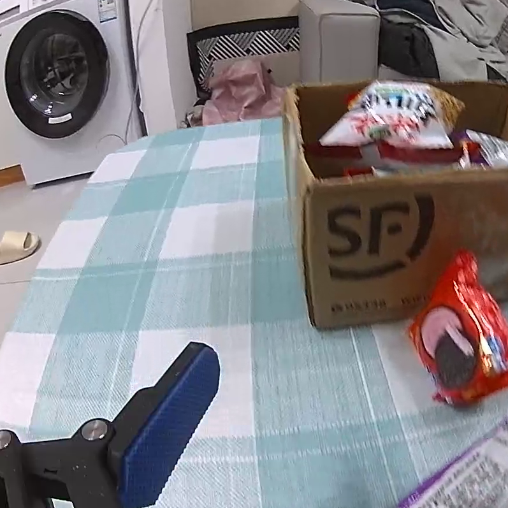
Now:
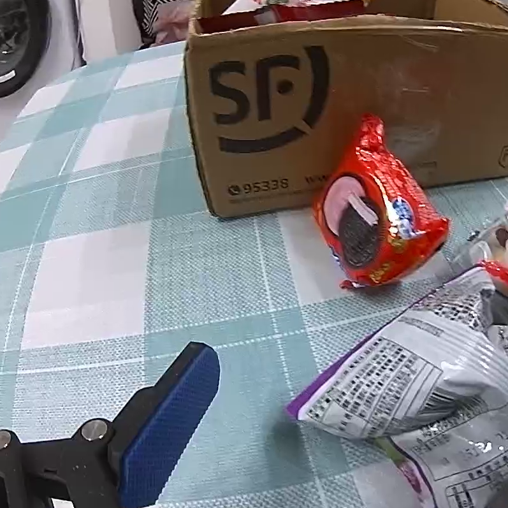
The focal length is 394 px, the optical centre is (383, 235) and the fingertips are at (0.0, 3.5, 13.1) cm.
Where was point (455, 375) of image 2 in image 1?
out of view
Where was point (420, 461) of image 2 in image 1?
out of view
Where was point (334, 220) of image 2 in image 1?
[431, 345]
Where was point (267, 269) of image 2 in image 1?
[367, 381]
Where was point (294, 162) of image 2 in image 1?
[393, 287]
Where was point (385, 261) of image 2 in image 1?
[476, 383]
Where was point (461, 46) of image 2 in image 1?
out of view
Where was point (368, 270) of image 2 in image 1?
[461, 390]
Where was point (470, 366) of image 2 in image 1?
out of view
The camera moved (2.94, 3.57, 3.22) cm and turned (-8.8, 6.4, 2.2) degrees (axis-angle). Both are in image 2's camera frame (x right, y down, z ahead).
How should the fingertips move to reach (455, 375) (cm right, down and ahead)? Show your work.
In image 1: out of view, so can't triangulate
Estimated depth ≈ 12.4 cm
Right of the camera ≈ 2.4 cm
Down from the camera ≈ 4.7 cm
Offset = (right, down, depth) - fingertips = (2.4, 4.7, 12.4) - (0.0, 3.5, 13.1) = (2.4, 1.2, -0.7) cm
Is that point where the fingertips would close? maybe
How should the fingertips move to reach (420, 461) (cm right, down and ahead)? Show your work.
In image 1: out of view, so can't triangulate
Estimated depth ≈ 12.1 cm
Right of the camera ≈ 1.3 cm
Down from the camera ≈ 7.9 cm
Offset = (right, down, depth) - fingertips = (1.3, 7.9, 12.1) - (0.0, 3.5, 13.1) = (1.3, 4.4, -1.0) cm
Is that point where the fingertips would close? no
